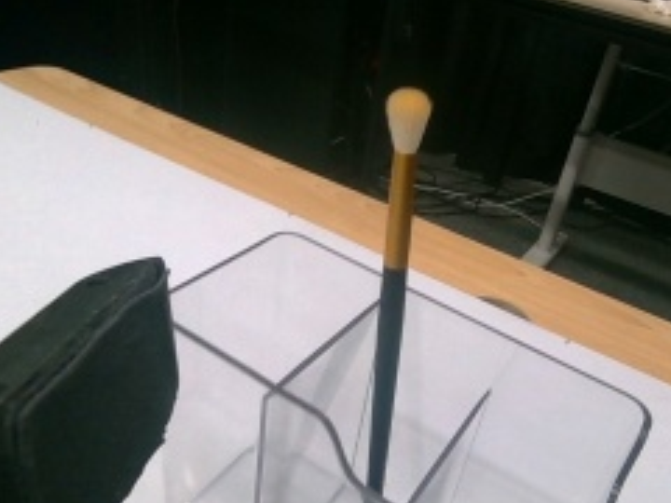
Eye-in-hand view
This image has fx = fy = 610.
[INFO] depth to the spot at pixel (x=546, y=255): 5.7 feet
[INFO] the spot at pixel (x=99, y=46) camera depth: 4.9 feet
[INFO] viewer distance to the makeup brush located at (x=392, y=314): 0.6 feet
[INFO] the spot at pixel (x=647, y=93) depth (from camera): 5.0 feet
[INFO] the spot at pixel (x=278, y=342) camera range: 0.7 feet
[INFO] distance from the spot at pixel (x=373, y=99) to the makeup brush located at (x=392, y=314): 4.8 feet
[INFO] lens-to-spot at pixel (x=510, y=110) distance: 6.6 feet
[INFO] depth at the spot at pixel (x=373, y=99): 5.3 feet
